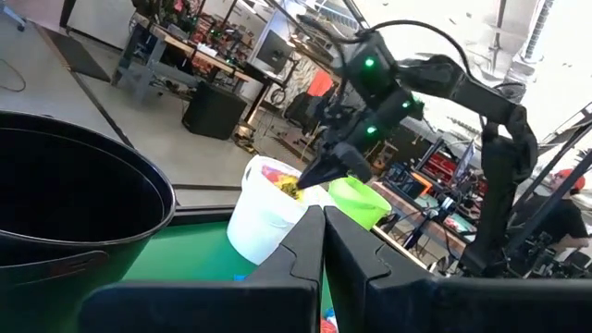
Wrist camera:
finger-to-white bucket near x=264, y=217 gap (centimetres): 29.1
jaw tip to the black bucket near x=64, y=203 distance (centimetres): 26.2
